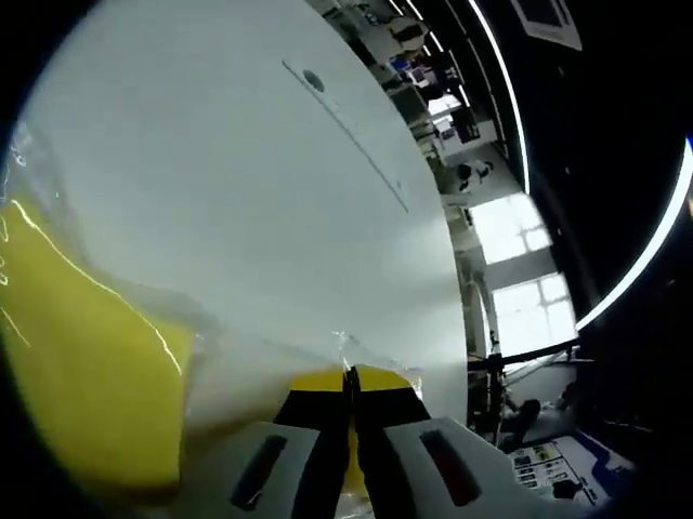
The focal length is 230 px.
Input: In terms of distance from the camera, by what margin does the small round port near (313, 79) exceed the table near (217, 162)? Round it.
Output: 12 cm
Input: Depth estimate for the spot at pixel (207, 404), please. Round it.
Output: 7 cm
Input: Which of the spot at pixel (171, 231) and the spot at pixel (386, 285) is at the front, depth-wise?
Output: the spot at pixel (171, 231)
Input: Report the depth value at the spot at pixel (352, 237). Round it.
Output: 20 cm
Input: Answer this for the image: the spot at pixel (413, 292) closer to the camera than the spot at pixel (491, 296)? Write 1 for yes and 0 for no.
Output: 1
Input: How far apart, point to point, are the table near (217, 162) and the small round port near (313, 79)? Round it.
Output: 21 cm
